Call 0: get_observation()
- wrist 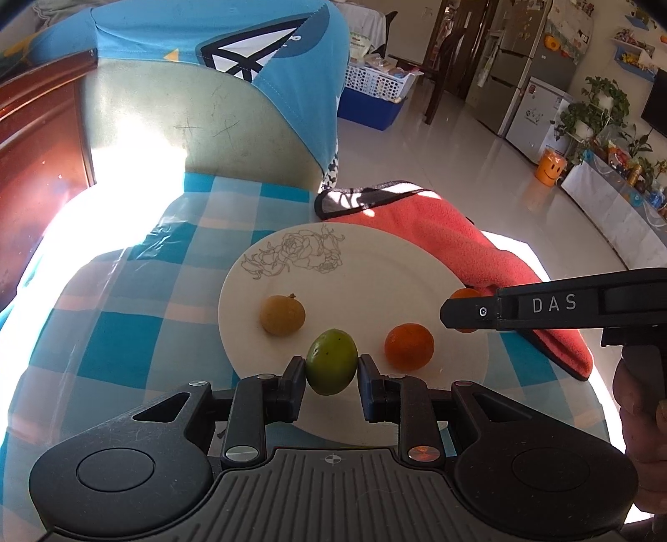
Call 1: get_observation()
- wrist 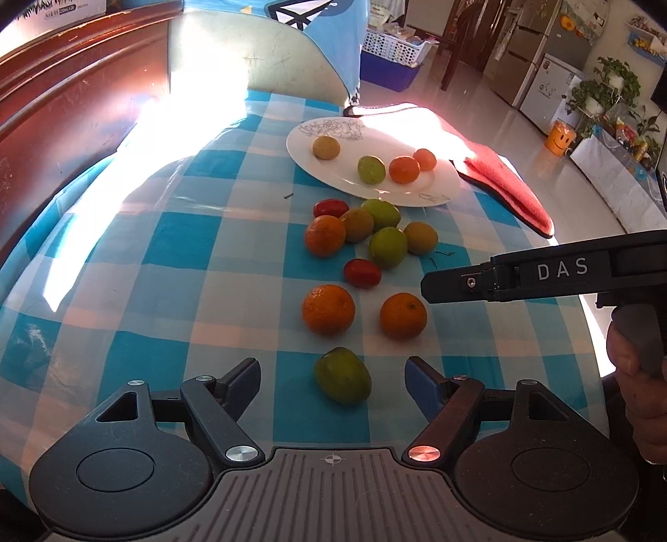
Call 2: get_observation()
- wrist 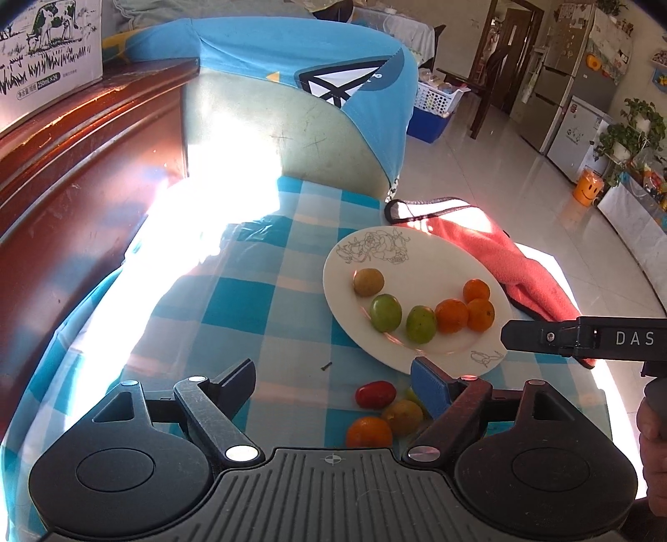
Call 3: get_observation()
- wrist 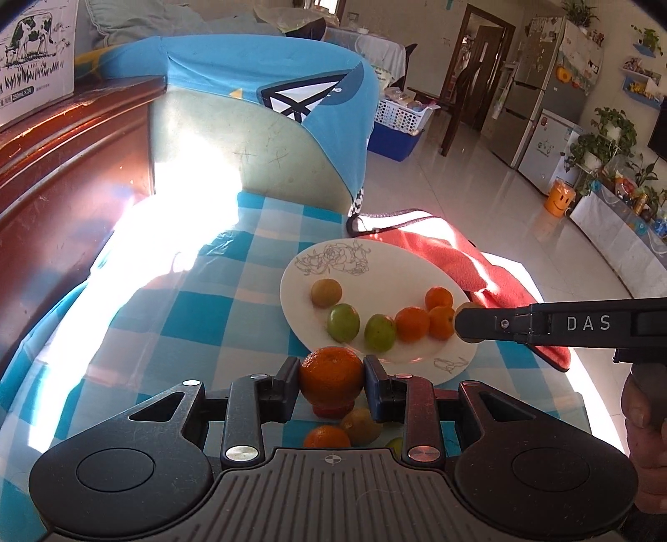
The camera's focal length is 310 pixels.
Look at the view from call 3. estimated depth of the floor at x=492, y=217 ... 1506 mm
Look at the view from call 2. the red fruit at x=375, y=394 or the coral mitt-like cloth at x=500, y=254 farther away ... The coral mitt-like cloth
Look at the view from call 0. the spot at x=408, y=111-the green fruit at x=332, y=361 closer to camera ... The green fruit at x=332, y=361
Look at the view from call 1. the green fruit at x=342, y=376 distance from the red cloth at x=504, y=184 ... 341 mm
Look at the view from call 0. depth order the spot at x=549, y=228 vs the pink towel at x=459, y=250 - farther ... The spot at x=549, y=228
